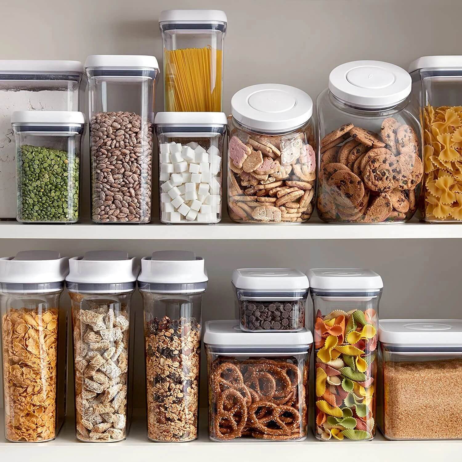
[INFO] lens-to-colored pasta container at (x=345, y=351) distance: 1154 millimeters
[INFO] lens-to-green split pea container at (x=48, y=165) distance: 1144 millimeters
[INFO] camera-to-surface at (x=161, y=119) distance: 1149 millimeters
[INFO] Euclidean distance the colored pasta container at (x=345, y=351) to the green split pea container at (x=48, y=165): 505 millimeters
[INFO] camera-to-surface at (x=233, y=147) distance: 1154 millimeters
